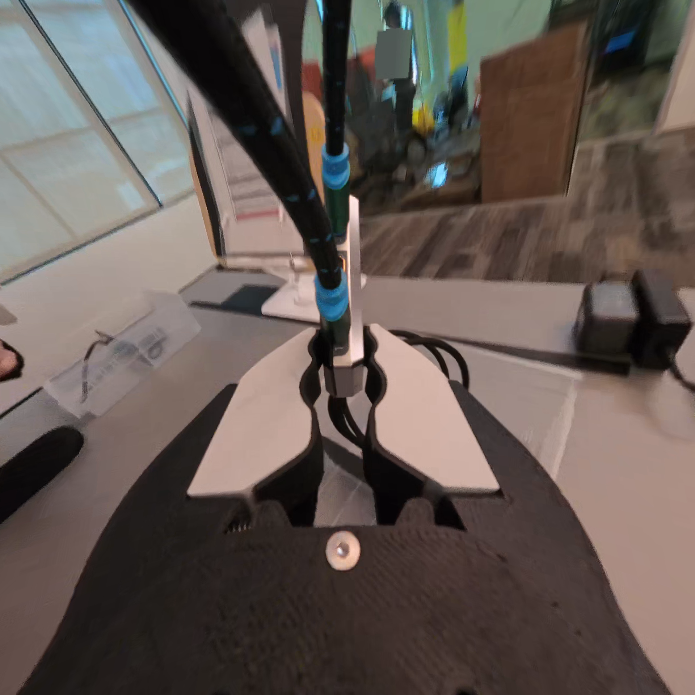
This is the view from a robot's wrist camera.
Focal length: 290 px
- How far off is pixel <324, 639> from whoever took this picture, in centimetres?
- That's 4.1 cm.
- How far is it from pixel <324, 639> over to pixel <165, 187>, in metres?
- It comes to 3.723 m.
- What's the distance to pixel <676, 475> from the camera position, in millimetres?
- It's roughly 254 mm from the lens.
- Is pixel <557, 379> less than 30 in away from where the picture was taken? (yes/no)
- Yes
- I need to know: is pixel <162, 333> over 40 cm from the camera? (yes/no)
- Yes
